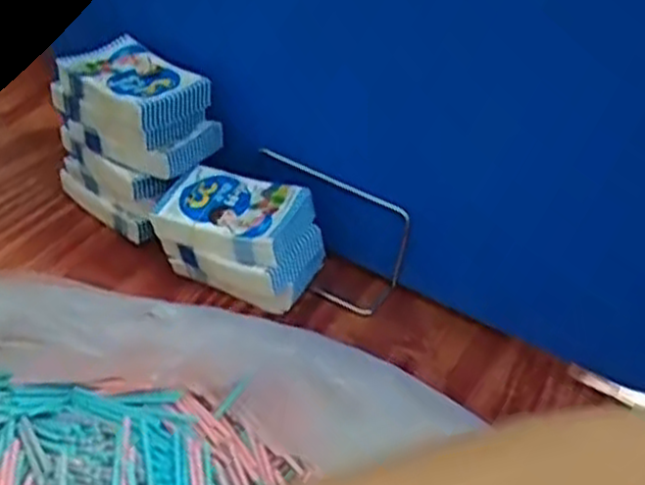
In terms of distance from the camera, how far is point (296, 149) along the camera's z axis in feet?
2.274

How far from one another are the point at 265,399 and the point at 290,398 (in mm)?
20

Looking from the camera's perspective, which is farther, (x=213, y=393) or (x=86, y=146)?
(x=86, y=146)

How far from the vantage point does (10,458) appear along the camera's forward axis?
431mm

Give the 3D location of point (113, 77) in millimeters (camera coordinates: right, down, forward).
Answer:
(-166, -131, 627)

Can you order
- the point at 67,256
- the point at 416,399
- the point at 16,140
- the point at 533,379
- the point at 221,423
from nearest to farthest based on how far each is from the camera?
the point at 416,399, the point at 221,423, the point at 533,379, the point at 67,256, the point at 16,140

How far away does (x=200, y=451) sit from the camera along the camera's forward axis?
0.455 meters

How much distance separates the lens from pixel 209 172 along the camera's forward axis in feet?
2.124

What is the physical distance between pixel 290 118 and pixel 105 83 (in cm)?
15.8

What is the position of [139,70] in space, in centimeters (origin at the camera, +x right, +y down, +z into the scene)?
(-14.7, -13.8, 63.5)

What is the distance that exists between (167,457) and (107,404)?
0.202 ft

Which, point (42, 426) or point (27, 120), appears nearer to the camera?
point (42, 426)

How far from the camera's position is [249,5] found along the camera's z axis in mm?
664

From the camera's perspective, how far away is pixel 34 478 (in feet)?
1.375

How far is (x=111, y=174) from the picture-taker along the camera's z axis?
2.121 feet

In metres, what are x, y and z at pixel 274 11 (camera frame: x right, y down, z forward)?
(-0.038, -0.187, 0.637)

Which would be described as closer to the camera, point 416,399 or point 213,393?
point 416,399

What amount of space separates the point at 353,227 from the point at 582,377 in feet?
0.710

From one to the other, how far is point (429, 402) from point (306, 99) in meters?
0.315

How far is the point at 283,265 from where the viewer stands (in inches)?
23.40

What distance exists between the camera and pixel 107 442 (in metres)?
0.449

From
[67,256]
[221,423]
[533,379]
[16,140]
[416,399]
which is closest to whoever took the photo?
[416,399]

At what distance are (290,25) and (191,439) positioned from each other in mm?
335
